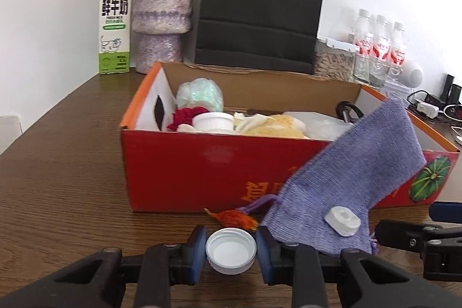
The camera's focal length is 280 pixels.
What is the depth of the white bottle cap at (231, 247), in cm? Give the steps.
True span: about 2.4 cm
Edge pixels: (231, 227), (231, 275)
Apparent span = 275 - 227 = 48 px
Depth = focal length * true span / apparent span = 280 * 2.4 / 48 = 14.0 cm
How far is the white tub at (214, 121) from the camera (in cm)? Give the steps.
True span: about 3.9 cm
Edge pixels: (192, 121), (233, 123)
Apparent span = sqrt((233 - 192)^2 + (123 - 121)^2) = 41 px
Depth = focal length * true span / apparent span = 280 * 3.9 / 41 = 26.6 cm
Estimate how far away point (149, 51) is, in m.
0.532
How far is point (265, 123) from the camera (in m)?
0.240
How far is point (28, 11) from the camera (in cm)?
51.6
